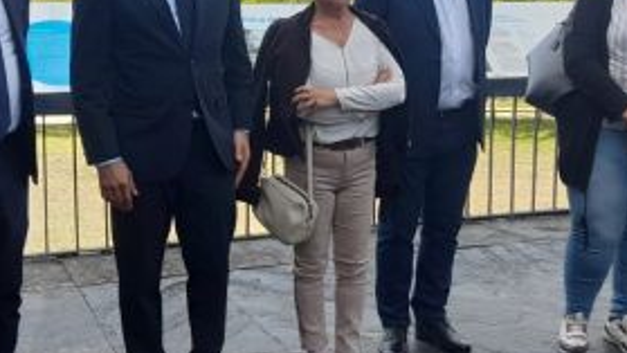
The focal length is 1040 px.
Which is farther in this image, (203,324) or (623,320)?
(623,320)

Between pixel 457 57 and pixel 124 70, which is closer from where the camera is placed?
pixel 124 70

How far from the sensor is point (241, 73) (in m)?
3.64

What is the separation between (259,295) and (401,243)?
3.94 feet

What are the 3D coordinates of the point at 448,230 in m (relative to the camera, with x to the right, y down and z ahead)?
(0.56, 0.22, 4.31)

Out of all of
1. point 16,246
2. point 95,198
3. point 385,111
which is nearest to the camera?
point 16,246

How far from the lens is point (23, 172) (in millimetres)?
3199

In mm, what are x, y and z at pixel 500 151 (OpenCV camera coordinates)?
(3036, -402, 16870)

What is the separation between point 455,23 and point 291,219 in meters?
1.11

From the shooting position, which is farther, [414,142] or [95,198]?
[95,198]

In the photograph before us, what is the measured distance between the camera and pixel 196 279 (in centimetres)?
365

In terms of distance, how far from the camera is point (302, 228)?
3594mm

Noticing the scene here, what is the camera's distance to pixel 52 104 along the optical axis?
577cm

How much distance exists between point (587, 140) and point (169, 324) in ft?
6.74

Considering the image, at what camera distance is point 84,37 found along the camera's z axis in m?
3.29

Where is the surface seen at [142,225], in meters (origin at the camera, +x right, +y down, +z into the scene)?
(-0.57, 0.16, 3.46)

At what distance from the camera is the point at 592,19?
159 inches

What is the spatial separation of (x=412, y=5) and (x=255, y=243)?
265 cm

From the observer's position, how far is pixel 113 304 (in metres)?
5.04

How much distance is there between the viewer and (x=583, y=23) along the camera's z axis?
4.06 meters

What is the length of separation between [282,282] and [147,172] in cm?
216

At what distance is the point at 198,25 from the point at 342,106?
22.9 inches

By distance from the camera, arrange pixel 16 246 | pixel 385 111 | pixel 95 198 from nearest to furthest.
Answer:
pixel 16 246
pixel 385 111
pixel 95 198
